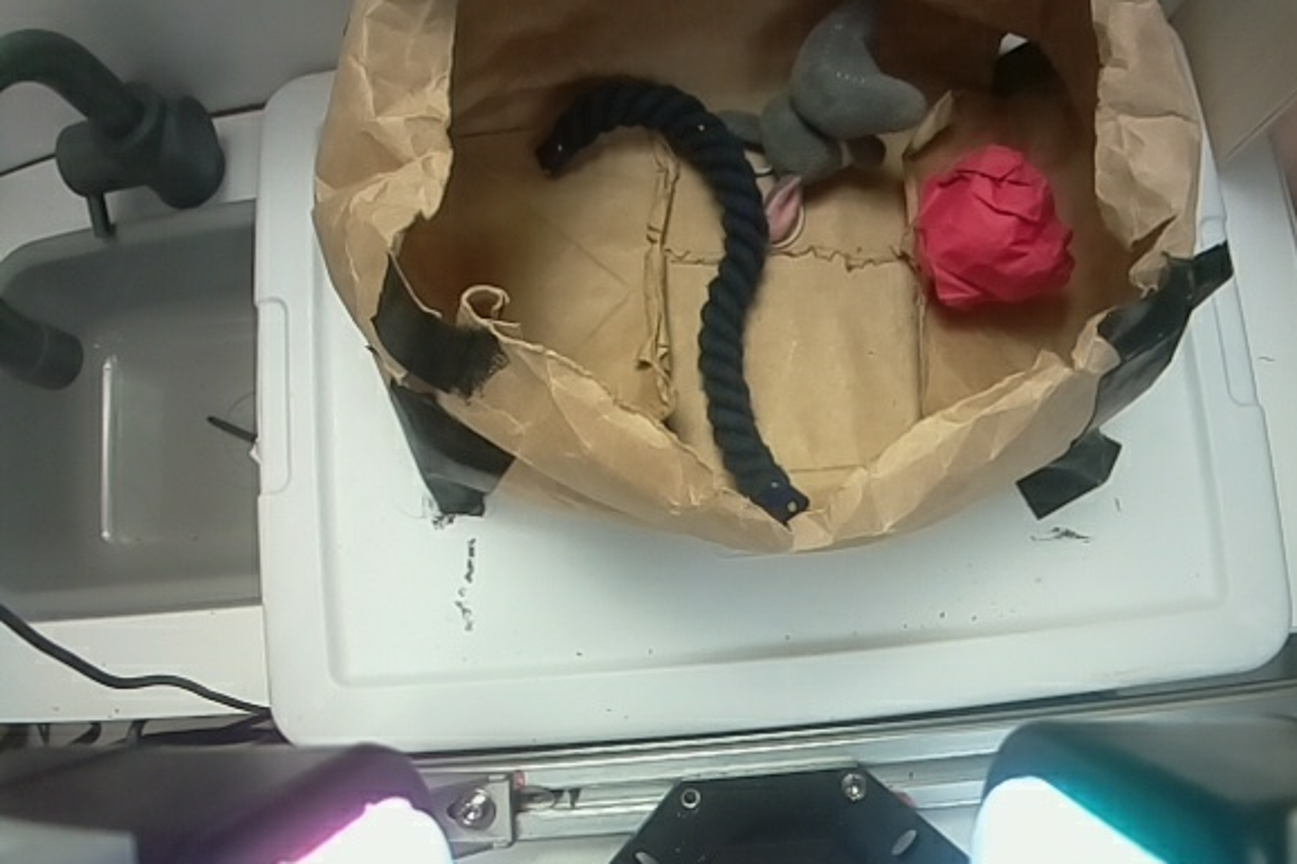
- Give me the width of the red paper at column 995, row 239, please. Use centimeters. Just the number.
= 4.9
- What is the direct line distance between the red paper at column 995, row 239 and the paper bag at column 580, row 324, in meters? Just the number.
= 0.157
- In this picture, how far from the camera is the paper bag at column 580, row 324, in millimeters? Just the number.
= 296
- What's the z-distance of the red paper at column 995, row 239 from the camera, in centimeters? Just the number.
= 25.2
